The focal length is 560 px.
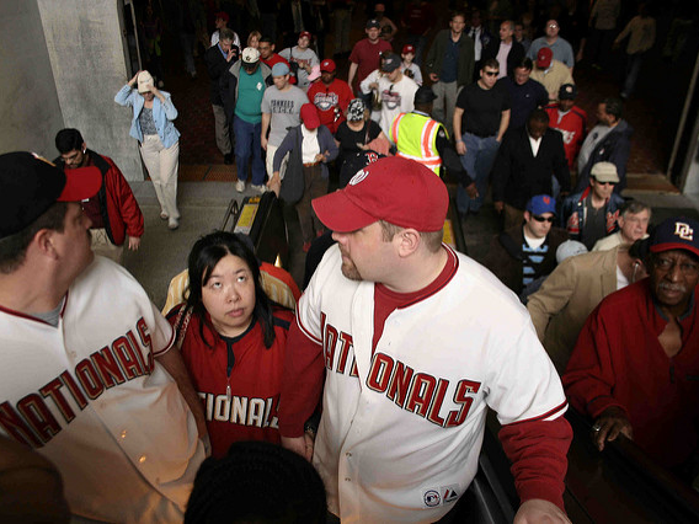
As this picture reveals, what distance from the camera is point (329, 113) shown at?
7676mm

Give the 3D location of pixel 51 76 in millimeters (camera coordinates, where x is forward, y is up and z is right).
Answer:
(8280, 2726, -4390)

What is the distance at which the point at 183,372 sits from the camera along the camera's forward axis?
2684 millimetres

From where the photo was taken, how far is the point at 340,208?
6.33ft

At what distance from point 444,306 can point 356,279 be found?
0.35 metres

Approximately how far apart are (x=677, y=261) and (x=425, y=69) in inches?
300

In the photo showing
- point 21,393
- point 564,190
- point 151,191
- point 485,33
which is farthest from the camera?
point 485,33

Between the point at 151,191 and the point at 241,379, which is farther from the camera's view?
the point at 151,191

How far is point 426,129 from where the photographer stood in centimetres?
612

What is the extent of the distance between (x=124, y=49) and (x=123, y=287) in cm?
706

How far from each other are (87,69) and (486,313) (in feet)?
27.1

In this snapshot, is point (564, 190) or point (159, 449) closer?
point (159, 449)

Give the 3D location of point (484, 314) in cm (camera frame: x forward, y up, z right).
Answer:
(192, -18, 47)

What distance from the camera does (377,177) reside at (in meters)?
1.90

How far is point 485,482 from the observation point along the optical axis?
238cm

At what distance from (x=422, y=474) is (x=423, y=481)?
3cm

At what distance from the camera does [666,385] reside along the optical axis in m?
3.03

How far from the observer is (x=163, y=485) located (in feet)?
7.48

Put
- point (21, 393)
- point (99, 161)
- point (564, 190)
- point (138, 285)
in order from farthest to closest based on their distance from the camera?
1. point (564, 190)
2. point (99, 161)
3. point (138, 285)
4. point (21, 393)

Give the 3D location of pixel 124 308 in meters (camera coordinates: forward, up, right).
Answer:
(2.26, -0.19, -0.90)

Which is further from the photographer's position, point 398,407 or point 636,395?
point 636,395

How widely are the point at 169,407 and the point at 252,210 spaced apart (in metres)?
3.75

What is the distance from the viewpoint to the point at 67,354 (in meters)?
2.04
